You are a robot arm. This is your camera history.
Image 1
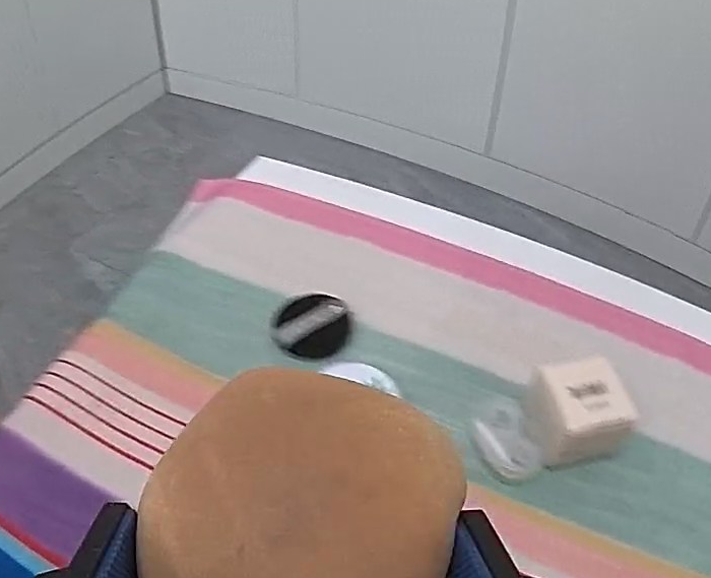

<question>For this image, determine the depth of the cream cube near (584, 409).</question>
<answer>approx. 13.8 inches</answer>
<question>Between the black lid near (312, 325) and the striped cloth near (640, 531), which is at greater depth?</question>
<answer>the black lid</answer>
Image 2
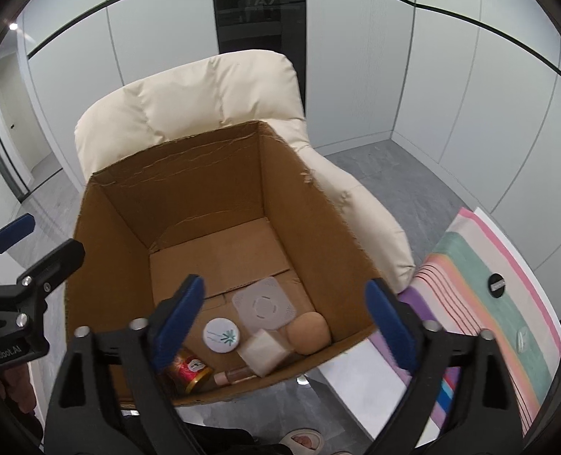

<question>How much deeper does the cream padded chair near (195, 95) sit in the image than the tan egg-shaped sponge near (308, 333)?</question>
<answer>approx. 3.3 inches</answer>
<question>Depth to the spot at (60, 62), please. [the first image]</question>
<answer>approx. 49.7 inches</answer>
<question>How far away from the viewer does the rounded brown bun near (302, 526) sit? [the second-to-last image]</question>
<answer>approx. 4.0 inches</answer>
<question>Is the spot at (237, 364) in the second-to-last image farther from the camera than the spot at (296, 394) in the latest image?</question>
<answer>no</answer>
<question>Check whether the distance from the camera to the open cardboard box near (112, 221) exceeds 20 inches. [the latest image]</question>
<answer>no</answer>
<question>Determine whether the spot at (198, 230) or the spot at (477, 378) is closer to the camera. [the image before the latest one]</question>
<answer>the spot at (477, 378)</answer>
